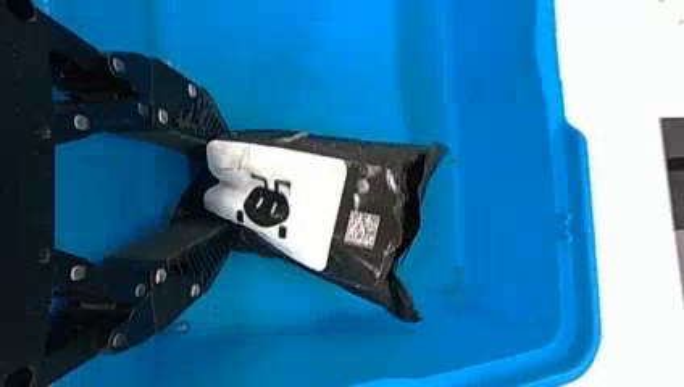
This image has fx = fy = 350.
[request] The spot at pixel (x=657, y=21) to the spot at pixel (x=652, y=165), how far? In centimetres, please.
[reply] 11.1 cm
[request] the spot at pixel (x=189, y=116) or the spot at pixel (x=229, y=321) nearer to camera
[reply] the spot at pixel (x=189, y=116)
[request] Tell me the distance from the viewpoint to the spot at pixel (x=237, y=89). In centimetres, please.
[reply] 18.3 cm
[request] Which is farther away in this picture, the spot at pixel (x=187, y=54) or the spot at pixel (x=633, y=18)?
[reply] the spot at pixel (x=633, y=18)
